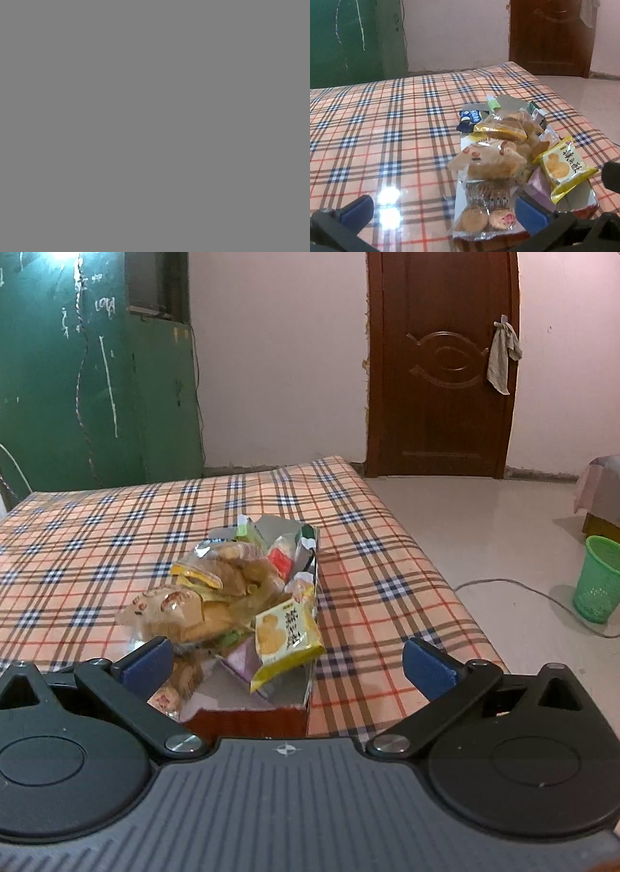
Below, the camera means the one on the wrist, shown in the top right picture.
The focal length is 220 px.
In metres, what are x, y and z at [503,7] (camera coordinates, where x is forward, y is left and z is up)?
(1.551, -0.321, 0.954)

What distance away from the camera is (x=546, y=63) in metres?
1.870

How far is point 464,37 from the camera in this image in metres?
1.640

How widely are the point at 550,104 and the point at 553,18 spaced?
1526 millimetres

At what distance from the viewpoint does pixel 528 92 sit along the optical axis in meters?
0.612

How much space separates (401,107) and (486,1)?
1.382m

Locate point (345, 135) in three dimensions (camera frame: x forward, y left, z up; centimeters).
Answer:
(43.5, 26.4, -1.7)

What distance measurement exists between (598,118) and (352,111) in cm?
150.9

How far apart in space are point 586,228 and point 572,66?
220.0cm

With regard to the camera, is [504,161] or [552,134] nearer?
[504,161]

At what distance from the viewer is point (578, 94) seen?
5.457ft

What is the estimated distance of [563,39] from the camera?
1758mm

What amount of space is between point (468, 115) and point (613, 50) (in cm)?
231.7

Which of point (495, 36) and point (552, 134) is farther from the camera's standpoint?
point (495, 36)

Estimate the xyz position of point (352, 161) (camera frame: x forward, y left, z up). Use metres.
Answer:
(0.365, 0.209, -0.063)

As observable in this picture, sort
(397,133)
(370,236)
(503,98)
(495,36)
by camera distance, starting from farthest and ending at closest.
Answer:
(495,36)
(503,98)
(397,133)
(370,236)

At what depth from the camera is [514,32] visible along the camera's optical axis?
1682 millimetres

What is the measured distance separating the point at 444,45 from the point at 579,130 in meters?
1.428

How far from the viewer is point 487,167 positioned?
0.247 meters

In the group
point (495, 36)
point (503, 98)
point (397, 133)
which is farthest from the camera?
point (495, 36)

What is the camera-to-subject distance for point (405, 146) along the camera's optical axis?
40.5cm

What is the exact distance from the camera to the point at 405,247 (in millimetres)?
230

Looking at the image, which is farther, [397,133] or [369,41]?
[369,41]
